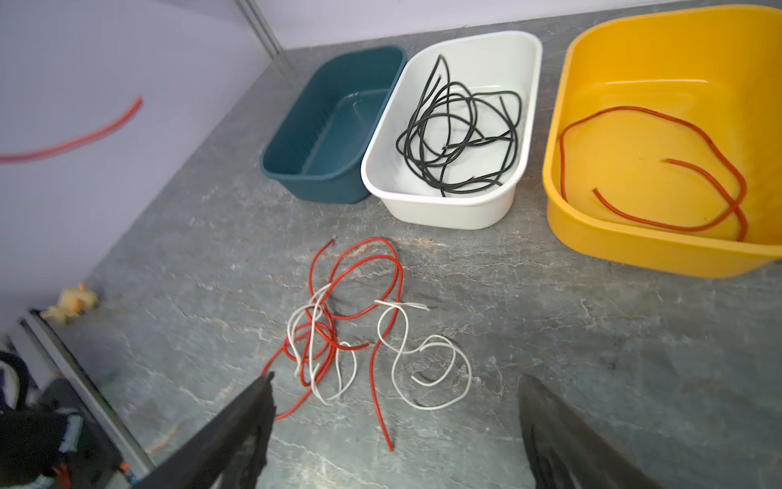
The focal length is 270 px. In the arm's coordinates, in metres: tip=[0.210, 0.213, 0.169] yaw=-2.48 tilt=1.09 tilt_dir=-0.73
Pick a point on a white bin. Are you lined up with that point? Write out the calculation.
White bin: pixel (444, 209)
Where the gripper would land if it went straight down: (455, 413)
Offset right in the image ≈ 0.017 m (measured in the arm's xy plane; from this camera angle, the point appears left of the landing spot)
Offset up in the image ≈ 0.147 m
Image right, in the arm's axes = (cos(yaw), sin(yaw)) = (cos(-2.48), sin(-2.48)) = (-0.789, -0.614)
Image up, in the arm's axes = (-sin(yaw), cos(yaw)) = (0.614, -0.789)
Move = offset right · image right + offset up · image up = 0.017 · (-0.789, -0.614) + 0.147 · (0.614, -0.789) = (0.077, -0.126) m
Target = tip + move = (0.210, 0.213) + (0.077, -0.126) = (0.287, 0.087) m
Length of the move = √(0.077² + (-0.126)²) = 0.148 m
Lined up (within 0.02 m)? 0.148 ≥ 0.02, so no
